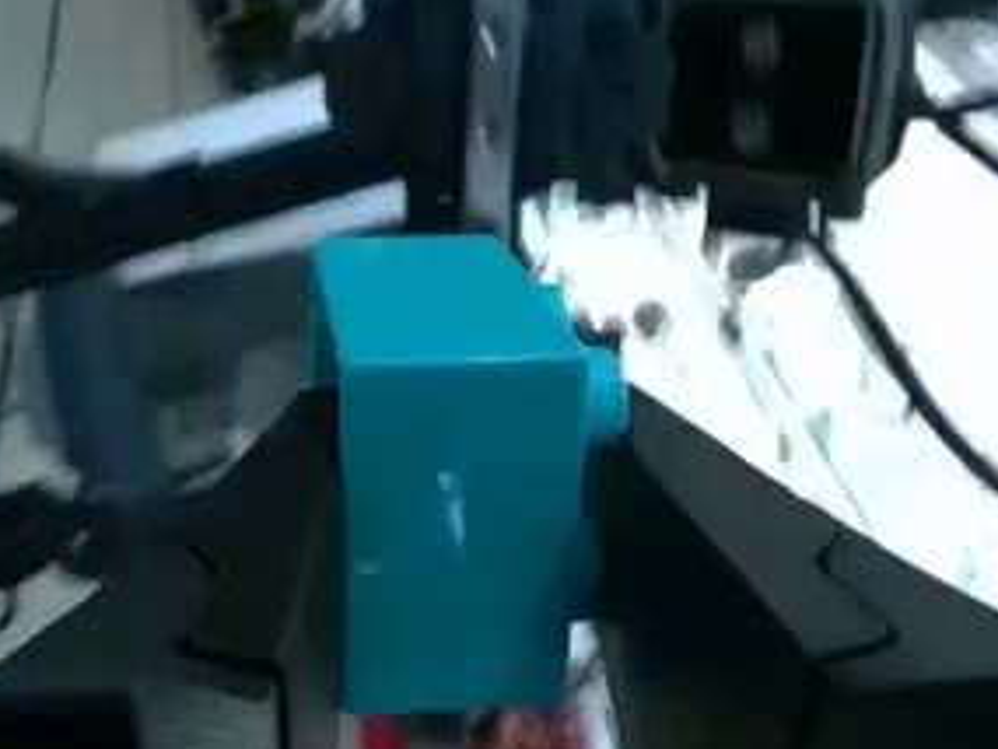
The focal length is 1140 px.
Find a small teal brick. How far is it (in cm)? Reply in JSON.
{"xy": [453, 470], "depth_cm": 8.8}
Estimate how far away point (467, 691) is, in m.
0.09
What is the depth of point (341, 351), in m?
0.09
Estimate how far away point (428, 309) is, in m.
0.10
